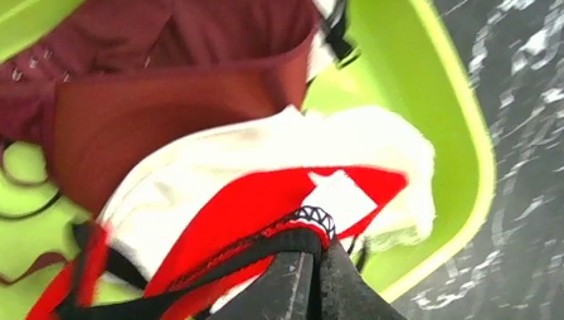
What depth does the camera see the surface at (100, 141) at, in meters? 0.332m
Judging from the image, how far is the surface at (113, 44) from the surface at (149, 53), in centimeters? 2.2cm
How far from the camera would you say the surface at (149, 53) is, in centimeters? 35.4cm
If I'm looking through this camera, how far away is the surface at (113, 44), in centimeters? 35.1cm
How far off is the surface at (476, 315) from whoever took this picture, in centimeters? 42.0cm
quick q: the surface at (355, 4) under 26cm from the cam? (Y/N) N
